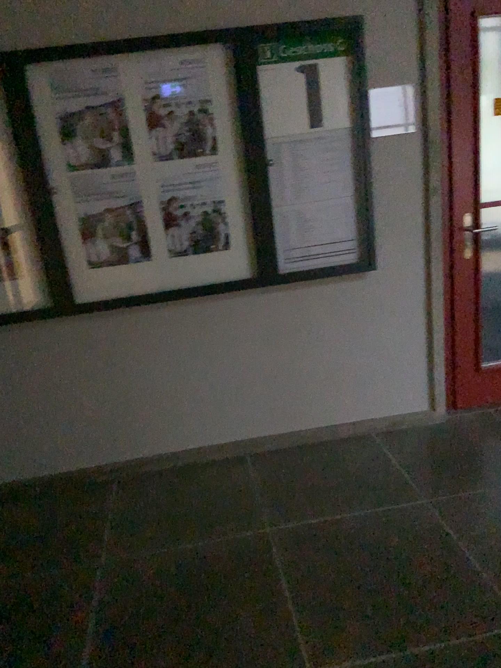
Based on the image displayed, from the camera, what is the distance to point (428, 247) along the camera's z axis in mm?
2820

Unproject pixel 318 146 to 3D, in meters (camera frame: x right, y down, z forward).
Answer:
(0.32, -0.84, 2.58)

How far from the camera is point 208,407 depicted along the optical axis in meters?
2.84

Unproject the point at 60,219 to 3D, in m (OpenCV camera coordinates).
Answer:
(-0.84, -0.48, 2.47)

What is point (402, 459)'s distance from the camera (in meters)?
2.65

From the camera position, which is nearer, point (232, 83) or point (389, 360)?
point (232, 83)

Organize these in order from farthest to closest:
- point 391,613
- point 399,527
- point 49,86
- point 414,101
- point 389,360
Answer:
point 389,360
point 414,101
point 49,86
point 399,527
point 391,613

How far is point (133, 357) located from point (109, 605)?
1132 mm

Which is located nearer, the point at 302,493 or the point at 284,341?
the point at 302,493

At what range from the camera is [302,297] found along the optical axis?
2.77 m

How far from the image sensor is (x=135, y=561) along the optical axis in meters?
2.16

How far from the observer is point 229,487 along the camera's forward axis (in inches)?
102

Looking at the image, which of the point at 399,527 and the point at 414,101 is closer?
the point at 399,527

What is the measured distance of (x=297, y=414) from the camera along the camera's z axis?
2.92 metres

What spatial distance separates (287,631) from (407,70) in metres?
2.36

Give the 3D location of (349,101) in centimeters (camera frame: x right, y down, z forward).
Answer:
(46, -103, 254)

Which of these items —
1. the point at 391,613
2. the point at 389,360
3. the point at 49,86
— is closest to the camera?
the point at 391,613

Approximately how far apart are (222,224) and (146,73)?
2.37ft

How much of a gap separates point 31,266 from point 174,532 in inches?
52.5

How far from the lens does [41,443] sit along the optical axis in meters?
2.77

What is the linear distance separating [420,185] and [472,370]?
3.55 feet

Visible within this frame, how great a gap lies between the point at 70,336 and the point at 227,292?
0.78 meters

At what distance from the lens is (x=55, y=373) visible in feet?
8.79
